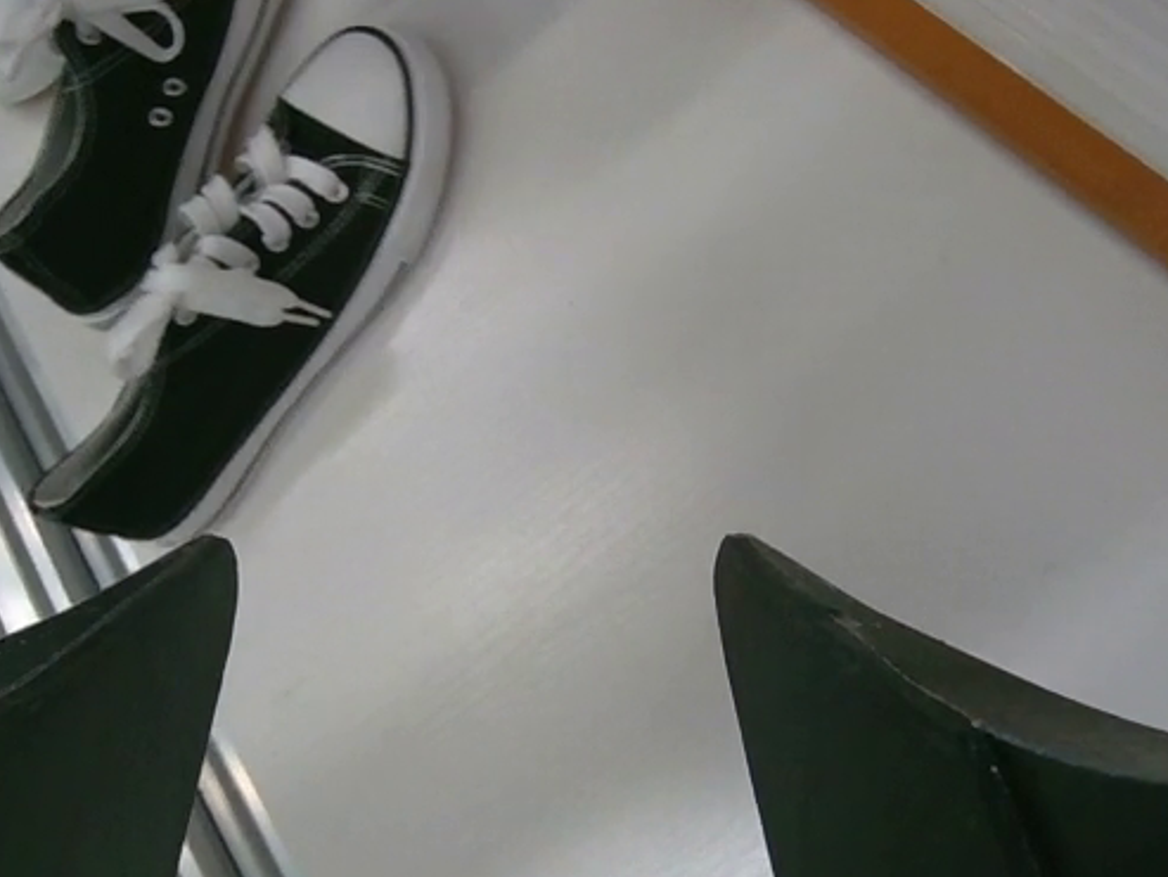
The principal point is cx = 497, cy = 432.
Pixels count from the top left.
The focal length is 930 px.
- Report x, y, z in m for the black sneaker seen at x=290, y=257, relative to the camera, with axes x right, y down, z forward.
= (-0.087, -0.073, 0.390)
